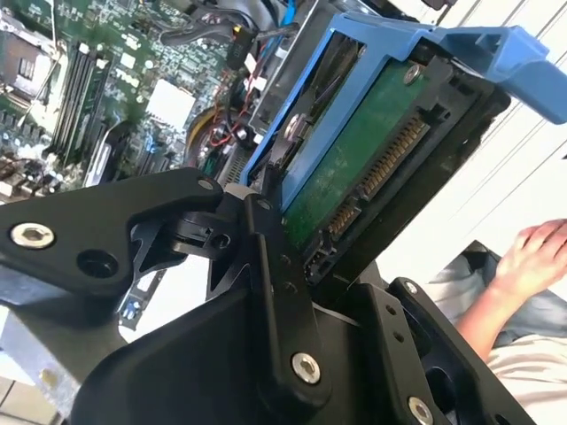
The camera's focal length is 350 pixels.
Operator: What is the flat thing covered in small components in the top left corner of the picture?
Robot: It is a green computer circuit board.
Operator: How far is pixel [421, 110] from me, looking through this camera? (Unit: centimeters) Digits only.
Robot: 8.7
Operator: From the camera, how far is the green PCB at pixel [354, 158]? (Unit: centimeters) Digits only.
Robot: 10.4
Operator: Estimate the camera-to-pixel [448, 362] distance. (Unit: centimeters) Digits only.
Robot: 9.7
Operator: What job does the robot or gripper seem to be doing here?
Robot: Taking apart a desktop computer
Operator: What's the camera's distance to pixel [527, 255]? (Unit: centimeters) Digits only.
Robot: 60.9
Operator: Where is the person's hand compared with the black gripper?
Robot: The person's hand is to the right of the black gripper.
